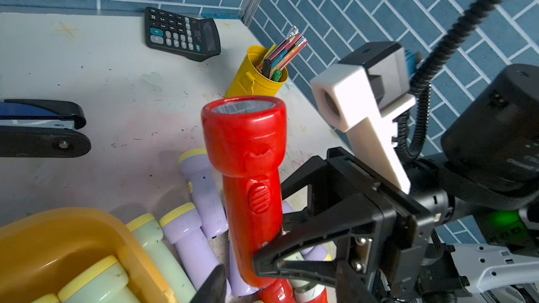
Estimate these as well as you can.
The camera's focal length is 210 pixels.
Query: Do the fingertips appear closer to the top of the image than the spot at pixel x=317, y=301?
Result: Yes.
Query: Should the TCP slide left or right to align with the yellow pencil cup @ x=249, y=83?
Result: left
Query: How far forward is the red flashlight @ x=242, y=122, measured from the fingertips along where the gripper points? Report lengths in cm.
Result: 2.9
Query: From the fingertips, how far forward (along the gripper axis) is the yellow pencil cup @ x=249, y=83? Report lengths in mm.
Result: 344
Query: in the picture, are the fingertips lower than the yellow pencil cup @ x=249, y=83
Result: Yes.
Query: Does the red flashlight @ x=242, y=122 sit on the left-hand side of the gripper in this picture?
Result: Yes.
